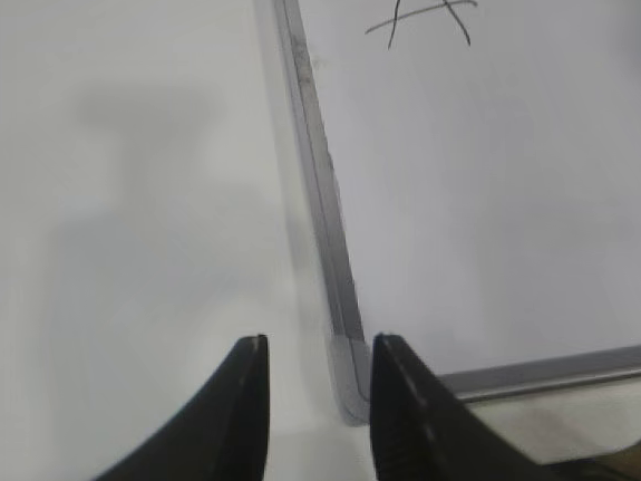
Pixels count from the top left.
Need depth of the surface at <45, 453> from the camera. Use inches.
11.4 in
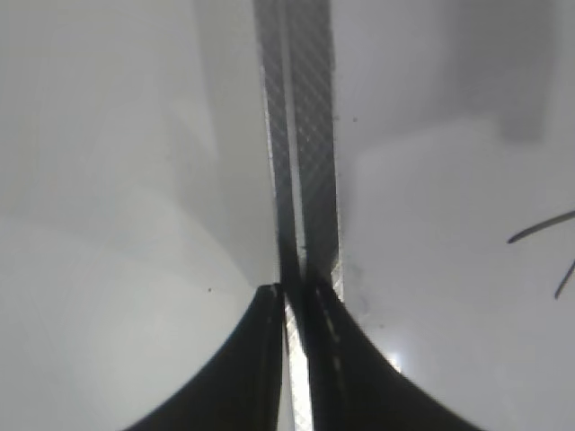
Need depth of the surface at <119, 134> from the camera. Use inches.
4.5 in
